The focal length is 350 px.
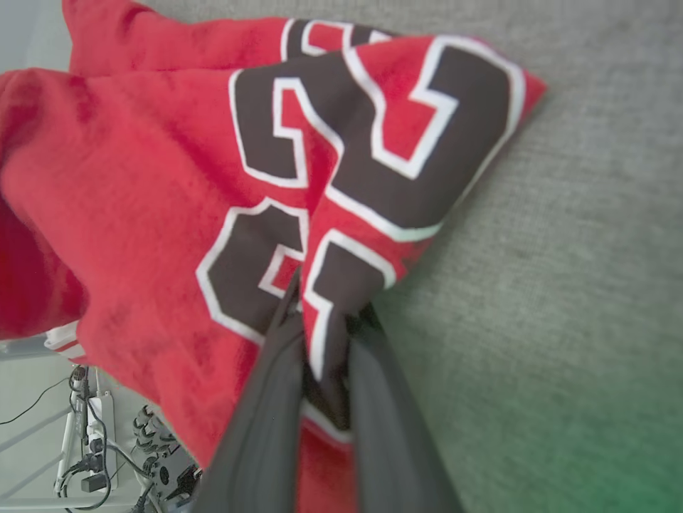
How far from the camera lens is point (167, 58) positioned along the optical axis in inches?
5.15

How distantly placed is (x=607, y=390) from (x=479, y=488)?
40mm

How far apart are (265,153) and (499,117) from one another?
0.064m

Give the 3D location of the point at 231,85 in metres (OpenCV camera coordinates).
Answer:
(-0.035, -0.054, 0.107)

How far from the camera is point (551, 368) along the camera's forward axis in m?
0.078

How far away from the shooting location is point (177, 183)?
0.388ft

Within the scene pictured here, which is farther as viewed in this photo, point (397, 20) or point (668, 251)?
point (397, 20)

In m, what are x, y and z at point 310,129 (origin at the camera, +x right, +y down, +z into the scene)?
(-0.009, -0.035, 0.094)

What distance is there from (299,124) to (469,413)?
0.087 m

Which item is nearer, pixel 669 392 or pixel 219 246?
pixel 669 392

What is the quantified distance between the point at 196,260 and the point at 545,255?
0.096m

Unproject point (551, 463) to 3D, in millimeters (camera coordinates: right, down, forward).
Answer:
(47, 46, 79)

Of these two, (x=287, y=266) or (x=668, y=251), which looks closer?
(x=668, y=251)

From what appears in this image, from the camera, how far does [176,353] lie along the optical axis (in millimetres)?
109

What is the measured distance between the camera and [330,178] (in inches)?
3.63

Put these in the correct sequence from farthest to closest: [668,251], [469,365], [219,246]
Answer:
[219,246]
[469,365]
[668,251]

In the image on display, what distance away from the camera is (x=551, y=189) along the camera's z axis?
0.077 meters

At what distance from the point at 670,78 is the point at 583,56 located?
1.6cm

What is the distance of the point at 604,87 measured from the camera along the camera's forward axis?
0.237 ft

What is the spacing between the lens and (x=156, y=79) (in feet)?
0.409

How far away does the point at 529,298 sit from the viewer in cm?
8.0

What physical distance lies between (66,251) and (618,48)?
174 mm

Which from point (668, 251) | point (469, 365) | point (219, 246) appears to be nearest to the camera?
point (668, 251)
